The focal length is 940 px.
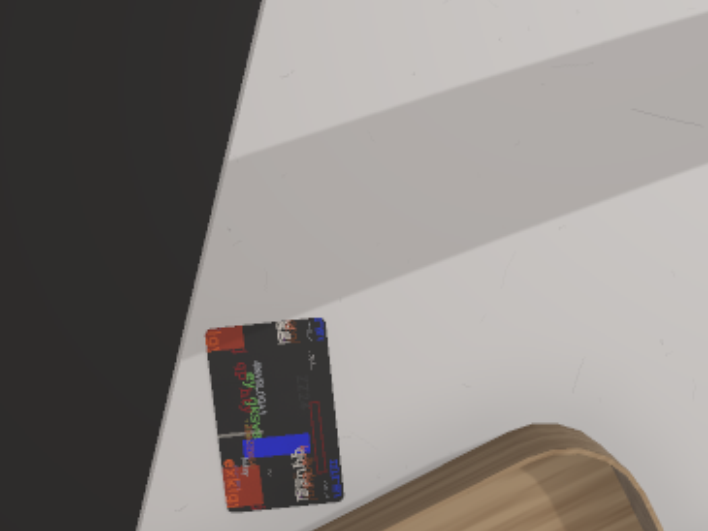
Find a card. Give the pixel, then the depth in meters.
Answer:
[274,415], 0.420 meters

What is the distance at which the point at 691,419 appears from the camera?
42.8cm

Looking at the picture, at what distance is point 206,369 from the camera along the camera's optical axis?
0.418 metres

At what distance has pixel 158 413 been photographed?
1250 millimetres

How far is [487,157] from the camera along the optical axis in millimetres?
415

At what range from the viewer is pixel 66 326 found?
1236 millimetres

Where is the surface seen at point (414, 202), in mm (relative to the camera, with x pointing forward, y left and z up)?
(415, -26, 27)

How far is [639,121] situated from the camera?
0.416 metres

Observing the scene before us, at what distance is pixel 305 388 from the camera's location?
1.377 ft

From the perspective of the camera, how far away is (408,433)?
0.424 m

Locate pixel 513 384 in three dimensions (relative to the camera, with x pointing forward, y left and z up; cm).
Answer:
(42.3, -7.2, -5.4)
